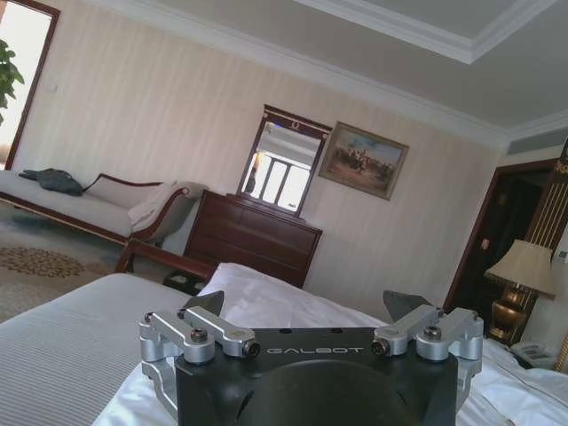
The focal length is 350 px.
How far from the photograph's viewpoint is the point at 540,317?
2.471m

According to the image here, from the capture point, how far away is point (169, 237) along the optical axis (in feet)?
11.872

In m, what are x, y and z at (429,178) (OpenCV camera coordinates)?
(1.525, -0.416, 3.719)

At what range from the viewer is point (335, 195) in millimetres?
3718

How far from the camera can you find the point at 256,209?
3.260 metres

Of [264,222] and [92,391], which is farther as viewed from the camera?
[264,222]

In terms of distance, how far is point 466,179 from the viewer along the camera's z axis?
3723 mm

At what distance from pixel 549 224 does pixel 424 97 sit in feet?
5.541

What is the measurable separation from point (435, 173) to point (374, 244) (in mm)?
998

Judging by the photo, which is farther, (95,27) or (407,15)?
(95,27)

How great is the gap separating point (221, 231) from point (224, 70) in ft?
5.612

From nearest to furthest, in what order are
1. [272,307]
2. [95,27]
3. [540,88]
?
[272,307] < [540,88] < [95,27]

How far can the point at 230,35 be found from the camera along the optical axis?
3.573 metres

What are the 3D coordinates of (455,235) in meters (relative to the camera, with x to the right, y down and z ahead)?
(1.824, 0.191, 3.746)

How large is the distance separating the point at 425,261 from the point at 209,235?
7.485 ft

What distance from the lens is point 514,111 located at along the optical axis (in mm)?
3230

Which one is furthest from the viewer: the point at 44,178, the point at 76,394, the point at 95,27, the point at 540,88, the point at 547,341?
the point at 95,27

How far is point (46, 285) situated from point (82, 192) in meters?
1.612

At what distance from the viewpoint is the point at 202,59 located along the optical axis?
11.943 feet

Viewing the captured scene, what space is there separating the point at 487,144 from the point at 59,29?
183.12 inches

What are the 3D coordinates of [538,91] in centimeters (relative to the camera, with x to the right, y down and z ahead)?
(201.9, -100.9, 277.9)

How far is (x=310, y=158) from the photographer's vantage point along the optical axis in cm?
366.2

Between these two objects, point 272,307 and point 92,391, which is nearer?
point 92,391
